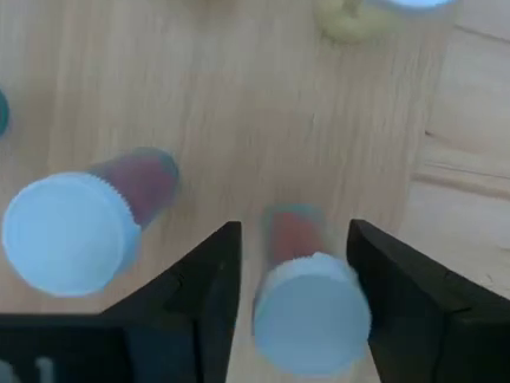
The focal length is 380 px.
my fingertips and the red-filled bottle at pixel (308, 305), less than 2 in apart? Answer yes or no.
yes
